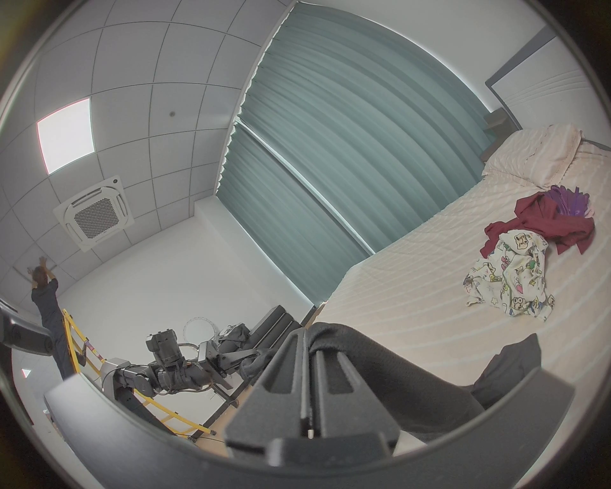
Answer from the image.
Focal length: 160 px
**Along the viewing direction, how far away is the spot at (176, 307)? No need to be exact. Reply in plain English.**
It's roughly 2.0 meters from the lens.

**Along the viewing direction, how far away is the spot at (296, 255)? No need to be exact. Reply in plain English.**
Estimated at 2.5 meters.

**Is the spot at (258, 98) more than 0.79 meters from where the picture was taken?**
Yes

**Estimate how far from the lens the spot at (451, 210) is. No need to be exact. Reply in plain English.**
0.9 meters or so.

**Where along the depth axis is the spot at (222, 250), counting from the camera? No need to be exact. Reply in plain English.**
About 2.8 meters.

